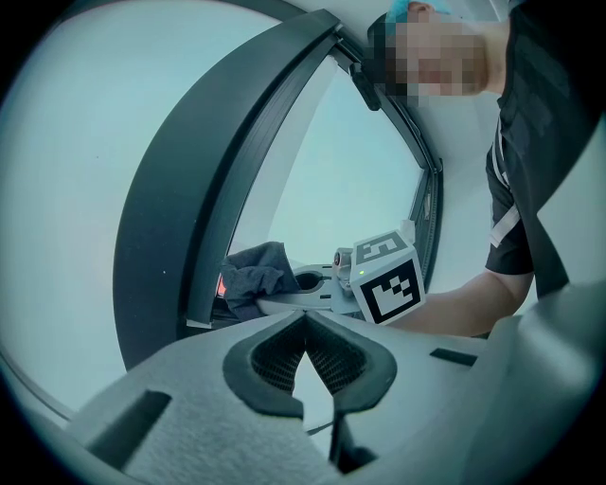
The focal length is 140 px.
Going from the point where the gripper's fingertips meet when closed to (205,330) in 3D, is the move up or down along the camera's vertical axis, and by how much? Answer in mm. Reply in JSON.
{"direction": "down", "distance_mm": 59}

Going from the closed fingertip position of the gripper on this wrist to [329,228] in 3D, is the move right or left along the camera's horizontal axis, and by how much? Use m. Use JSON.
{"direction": "right", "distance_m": 0.077}

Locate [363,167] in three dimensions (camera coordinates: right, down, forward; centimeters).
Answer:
(21.8, -26.7, 46.0)

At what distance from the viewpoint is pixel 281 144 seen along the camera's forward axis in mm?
322

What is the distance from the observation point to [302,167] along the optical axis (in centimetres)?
36.5

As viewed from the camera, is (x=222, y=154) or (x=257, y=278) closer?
(x=222, y=154)

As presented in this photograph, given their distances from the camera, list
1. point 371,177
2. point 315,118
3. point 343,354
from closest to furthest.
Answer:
point 343,354 < point 315,118 < point 371,177

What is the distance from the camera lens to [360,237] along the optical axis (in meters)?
0.533

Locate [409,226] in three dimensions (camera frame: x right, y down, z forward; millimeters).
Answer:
(559, -74, 647)

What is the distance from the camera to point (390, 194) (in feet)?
1.862

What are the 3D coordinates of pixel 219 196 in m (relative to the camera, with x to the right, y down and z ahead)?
(-0.092, -0.049, 0.141)

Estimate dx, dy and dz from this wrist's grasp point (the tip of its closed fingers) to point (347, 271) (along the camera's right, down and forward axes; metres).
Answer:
(0.042, -0.019, 0.047)

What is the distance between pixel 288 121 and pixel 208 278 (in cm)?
39.8

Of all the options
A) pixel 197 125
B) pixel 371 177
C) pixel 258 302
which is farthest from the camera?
pixel 371 177

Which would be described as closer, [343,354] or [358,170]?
[343,354]

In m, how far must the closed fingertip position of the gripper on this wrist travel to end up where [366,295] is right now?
0.047

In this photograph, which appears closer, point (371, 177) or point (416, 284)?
point (416, 284)

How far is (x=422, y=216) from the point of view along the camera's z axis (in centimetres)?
64.4

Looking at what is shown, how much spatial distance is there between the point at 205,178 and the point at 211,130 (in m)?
0.051

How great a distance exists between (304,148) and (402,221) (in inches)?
24.24

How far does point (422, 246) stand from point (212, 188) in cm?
85.7

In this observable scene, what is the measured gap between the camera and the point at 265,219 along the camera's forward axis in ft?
1.166

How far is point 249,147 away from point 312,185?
0.864 ft

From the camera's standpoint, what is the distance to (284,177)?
35.0cm

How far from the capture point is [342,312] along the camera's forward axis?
124mm

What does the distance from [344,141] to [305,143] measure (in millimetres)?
147

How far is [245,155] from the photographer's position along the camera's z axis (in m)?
0.150
